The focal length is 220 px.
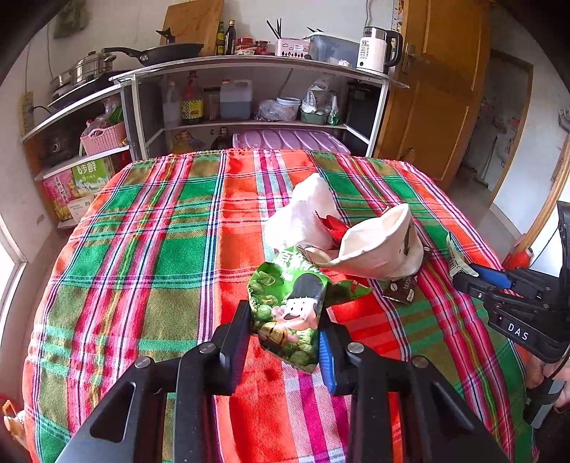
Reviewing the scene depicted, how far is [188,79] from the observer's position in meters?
0.73

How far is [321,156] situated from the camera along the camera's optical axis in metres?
0.33

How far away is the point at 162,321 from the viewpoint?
130 mm

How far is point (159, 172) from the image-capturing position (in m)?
0.27

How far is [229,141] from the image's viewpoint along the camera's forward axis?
40.44 inches

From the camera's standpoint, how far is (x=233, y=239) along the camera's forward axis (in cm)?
19.2

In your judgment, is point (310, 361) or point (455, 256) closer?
point (310, 361)

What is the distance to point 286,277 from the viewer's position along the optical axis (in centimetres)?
11.4

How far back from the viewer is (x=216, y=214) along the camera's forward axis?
215 millimetres

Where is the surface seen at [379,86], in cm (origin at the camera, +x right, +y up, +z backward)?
(54.1, 91.3, -88.5)

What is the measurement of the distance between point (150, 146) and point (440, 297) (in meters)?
1.06

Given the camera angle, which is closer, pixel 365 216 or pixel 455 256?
pixel 455 256

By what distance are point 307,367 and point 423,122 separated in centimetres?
134.8

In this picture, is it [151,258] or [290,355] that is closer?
[290,355]

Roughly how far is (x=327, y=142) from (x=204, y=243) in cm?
100.7

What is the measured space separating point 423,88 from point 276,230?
1.25 meters

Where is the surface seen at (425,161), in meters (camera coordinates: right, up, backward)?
(0.894, 0.551, -1.081)
